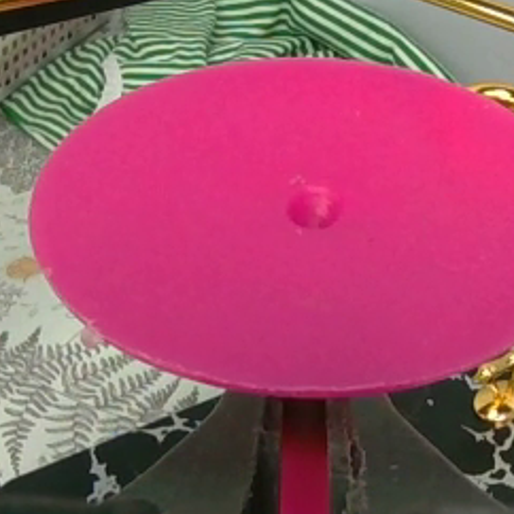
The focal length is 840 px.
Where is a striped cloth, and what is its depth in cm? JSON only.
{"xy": [249, 20], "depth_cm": 66.4}
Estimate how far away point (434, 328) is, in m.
0.097
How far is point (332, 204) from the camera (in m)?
0.115
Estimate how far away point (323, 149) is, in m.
0.122
